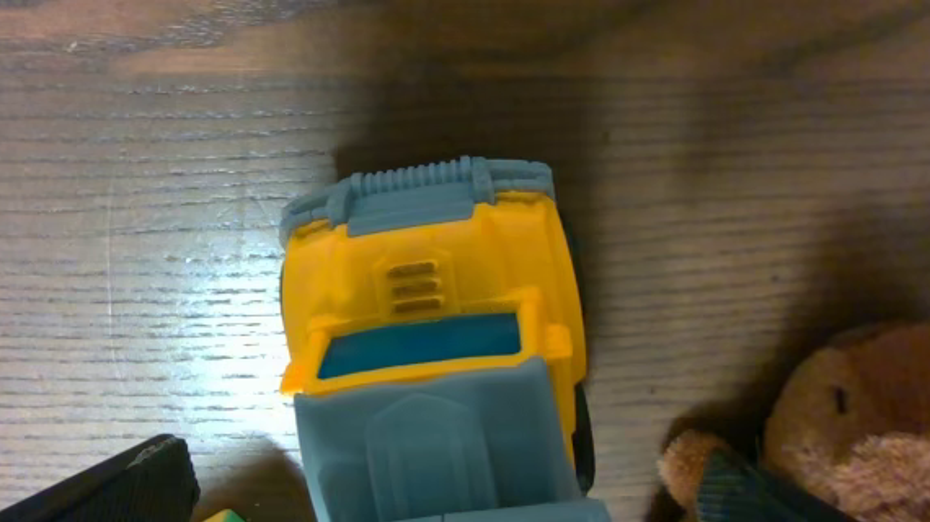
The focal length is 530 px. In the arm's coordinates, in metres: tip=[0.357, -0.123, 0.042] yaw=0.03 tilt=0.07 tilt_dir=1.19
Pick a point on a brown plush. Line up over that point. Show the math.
Brown plush: at (863, 426)
Spot straight below the gripper: (436, 485)
Gap right in the image ~ 0.089 m
Gap up in the image ~ 0.002 m
Image right, in the arm's axes = (cos(yaw), sin(yaw)) = (cos(0.03), sin(0.03)) = (1.000, 0.030)
Image up, in the arm's axes = (-sin(yaw), cos(yaw)) = (-0.030, 1.000)
Move = gap right * image right + gap up * image up = 0.089 * (1.000, 0.030) + 0.002 * (-0.030, 1.000) = (0.089, 0.005) m
New position = tip + move = (0.357, -0.123) + (0.089, 0.005) = (0.446, -0.118) m
Length of the move = sqrt(0.089**2 + 0.005**2) = 0.089 m
Already lined up (within 0.02 m)? 0.089 >= 0.02, so no
